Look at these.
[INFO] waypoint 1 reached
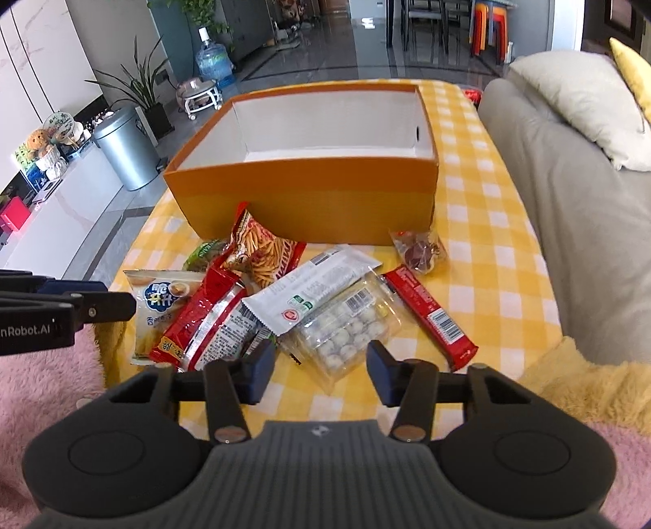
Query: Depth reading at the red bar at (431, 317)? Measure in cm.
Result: 26.7 centimeters
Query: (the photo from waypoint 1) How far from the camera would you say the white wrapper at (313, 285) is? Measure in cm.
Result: 30.2 centimeters
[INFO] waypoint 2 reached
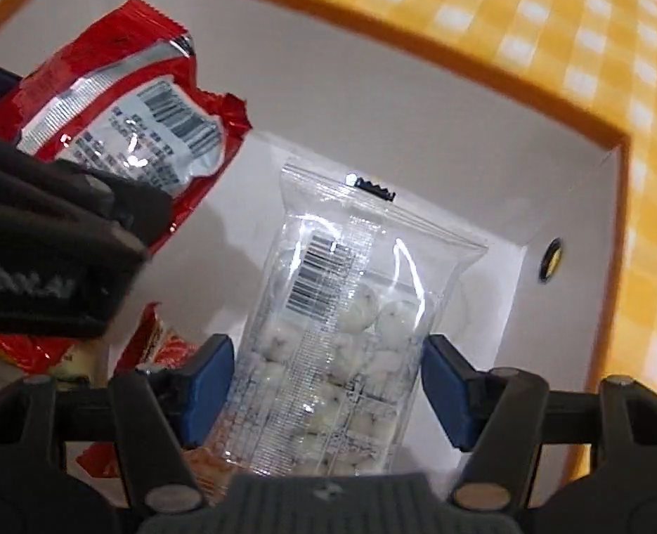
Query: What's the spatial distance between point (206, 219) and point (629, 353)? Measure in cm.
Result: 26.2 centimeters
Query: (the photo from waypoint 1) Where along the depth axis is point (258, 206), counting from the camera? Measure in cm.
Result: 32.6 centimeters
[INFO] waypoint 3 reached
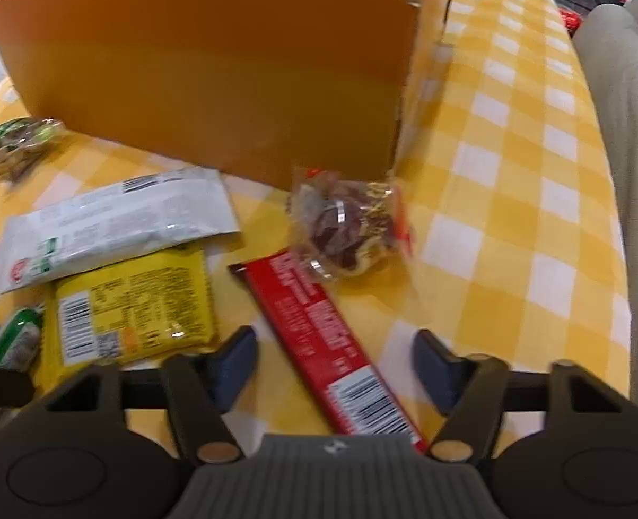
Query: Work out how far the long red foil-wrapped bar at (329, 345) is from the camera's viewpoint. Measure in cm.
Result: 14.9 centimeters
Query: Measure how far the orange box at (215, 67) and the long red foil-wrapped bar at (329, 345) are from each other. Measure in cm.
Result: 12.5 centimeters
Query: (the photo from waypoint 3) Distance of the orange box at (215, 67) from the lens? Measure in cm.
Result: 15.4 centimeters
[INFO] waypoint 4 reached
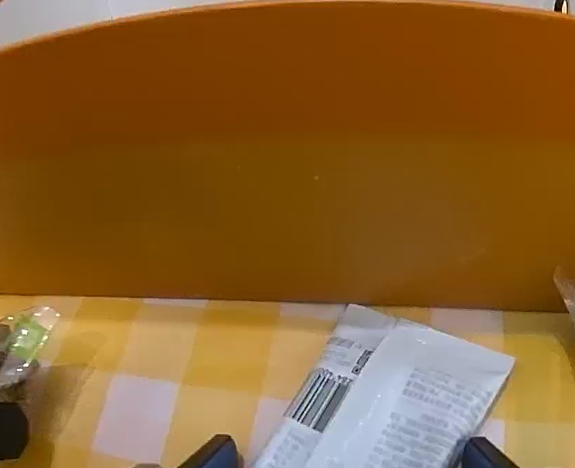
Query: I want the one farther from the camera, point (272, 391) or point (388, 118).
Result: point (272, 391)
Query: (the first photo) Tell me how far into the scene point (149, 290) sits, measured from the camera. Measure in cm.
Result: 27.6 centimeters
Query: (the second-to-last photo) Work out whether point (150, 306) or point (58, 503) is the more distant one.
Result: point (150, 306)
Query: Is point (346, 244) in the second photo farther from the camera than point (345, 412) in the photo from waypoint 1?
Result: no
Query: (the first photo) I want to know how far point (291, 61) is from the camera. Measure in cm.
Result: 229.9 centimeters
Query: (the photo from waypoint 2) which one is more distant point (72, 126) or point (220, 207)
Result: point (220, 207)
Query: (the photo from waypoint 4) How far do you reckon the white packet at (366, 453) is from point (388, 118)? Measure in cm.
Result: 8.6 centimeters
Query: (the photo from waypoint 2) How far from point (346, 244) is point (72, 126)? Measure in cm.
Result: 8.8 centimeters
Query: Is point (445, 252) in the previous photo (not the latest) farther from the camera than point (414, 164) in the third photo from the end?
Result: no
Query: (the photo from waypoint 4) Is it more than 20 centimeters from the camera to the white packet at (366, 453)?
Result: no
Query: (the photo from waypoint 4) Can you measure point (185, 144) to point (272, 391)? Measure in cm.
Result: 8.5 centimeters
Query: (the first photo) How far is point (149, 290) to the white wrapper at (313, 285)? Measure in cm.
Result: 17.0 centimeters
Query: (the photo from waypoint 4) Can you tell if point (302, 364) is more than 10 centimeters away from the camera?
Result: yes
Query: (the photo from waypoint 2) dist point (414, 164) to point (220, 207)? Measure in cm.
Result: 11.0 centimeters
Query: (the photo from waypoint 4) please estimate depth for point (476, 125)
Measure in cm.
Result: 12.2 centimeters
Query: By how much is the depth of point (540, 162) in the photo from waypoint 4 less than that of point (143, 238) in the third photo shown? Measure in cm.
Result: 4.4 centimeters
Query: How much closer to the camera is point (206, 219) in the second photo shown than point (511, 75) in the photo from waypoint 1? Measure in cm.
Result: 38.7 centimeters
